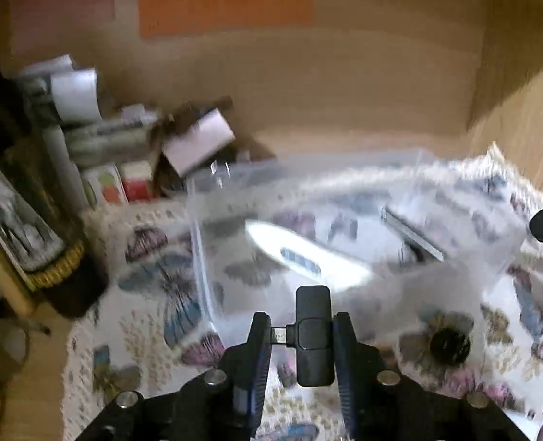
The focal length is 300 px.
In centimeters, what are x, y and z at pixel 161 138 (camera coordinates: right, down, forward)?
(-11.4, -8.5, 28.3)

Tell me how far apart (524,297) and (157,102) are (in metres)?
0.466

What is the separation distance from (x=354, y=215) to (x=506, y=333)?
206 millimetres

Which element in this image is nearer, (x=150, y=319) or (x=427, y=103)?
(x=150, y=319)

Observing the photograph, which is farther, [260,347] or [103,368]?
[103,368]

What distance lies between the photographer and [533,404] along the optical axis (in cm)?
12.6

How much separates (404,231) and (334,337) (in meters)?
0.215

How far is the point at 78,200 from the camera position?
22.9cm

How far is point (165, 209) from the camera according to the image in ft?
0.932

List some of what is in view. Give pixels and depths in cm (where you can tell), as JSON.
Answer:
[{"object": "small black plug-in receiver", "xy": [314, 336], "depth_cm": 10.9}, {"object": "clear plastic bin", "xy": [351, 226]}, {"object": "round black grinder", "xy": [450, 346], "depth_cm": 16.9}, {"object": "metal tube", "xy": [411, 235], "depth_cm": 27.8}, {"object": "dark bottle", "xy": [15, 187]}]

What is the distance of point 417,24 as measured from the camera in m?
0.321

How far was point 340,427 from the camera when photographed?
0.149 meters

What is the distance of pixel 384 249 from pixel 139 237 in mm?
245

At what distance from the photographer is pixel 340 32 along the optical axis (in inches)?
12.59

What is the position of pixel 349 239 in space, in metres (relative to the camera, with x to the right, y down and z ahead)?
(0.079, 0.019, 0.291)

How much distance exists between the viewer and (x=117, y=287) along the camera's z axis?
235 mm

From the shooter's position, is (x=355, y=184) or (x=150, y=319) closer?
(x=150, y=319)

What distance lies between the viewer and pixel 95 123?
227mm
